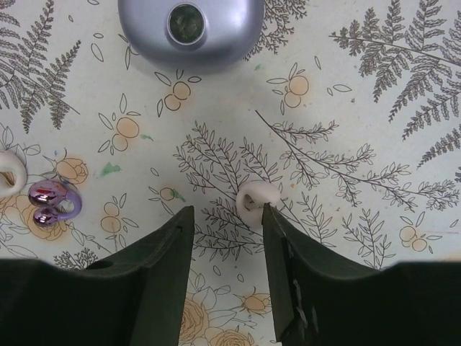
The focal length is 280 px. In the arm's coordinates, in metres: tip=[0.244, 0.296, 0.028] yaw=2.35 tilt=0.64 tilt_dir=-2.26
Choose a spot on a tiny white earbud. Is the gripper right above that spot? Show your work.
Tiny white earbud: at (255, 194)
Going straight down, the gripper lands at: (230, 203)
Gap right in the image ≈ 0.014 m
Gap up in the image ≈ 0.007 m
Image right, in the arm's axes = (cos(yaw), sin(yaw)) = (cos(2.35), sin(2.35)) = (-0.703, 0.711)
Image up, in the arm's axes = (-sin(yaw), cos(yaw)) = (-0.711, -0.703)
Move = gap right · image right + gap up · image up = 0.014 · (-0.703, 0.711) + 0.007 · (-0.711, -0.703) = (-0.015, 0.005) m
Target = tip + move = (0.244, 0.296) + (-0.015, 0.005) = (0.229, 0.301) m
Length of the move = √((-0.015)² + 0.005²) = 0.016 m
Lined up (within 0.02 m)? 0.016 < 0.02, so yes
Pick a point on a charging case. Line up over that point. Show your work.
Charging case: at (173, 32)
Going straight down, the gripper lands at: (230, 203)
Gap right in the image ≈ -0.022 m
Gap up in the image ≈ 0.085 m
Image right, in the arm's axes = (cos(yaw), sin(yaw)) = (cos(2.35), sin(2.35)) = (-0.703, 0.711)
Image up, in the arm's axes = (-sin(yaw), cos(yaw)) = (-0.711, -0.703)
Move = gap right · image right + gap up · image up = -0.022 · (-0.703, 0.711) + 0.085 · (-0.711, -0.703) = (-0.045, -0.075) m
Target = tip + move = (0.244, 0.296) + (-0.045, -0.075) = (0.199, 0.221) m
Length of the move = √((-0.045)² + (-0.075)²) = 0.087 m
Lined up before moving (within 0.02 m)? 0.087 ≥ 0.02, so no
